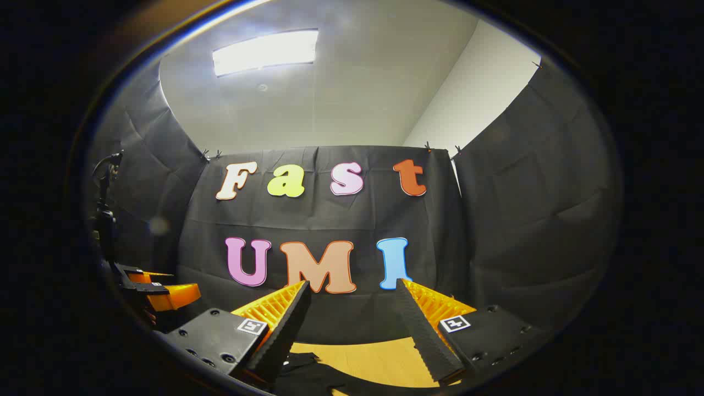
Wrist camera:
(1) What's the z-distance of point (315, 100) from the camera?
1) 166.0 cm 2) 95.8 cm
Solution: 1)
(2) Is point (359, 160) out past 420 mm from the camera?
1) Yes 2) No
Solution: 1)
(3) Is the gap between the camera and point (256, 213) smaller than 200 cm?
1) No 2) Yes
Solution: 2)
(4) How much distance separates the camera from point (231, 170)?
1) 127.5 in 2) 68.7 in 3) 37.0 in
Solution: 3)
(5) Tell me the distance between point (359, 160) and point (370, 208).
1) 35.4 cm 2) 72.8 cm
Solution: 1)
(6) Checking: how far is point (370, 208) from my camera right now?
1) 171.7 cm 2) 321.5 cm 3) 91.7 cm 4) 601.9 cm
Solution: 3)
